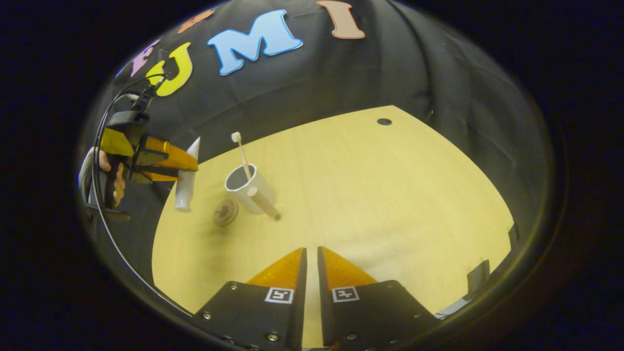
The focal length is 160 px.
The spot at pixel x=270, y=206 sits 27.7 cm from the camera.
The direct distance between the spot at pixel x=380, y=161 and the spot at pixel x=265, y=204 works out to 28.6 cm.
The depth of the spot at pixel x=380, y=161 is 35.7 cm.
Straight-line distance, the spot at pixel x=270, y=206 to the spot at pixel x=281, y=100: 49.1 cm.
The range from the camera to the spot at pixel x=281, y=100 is 53.7 cm.
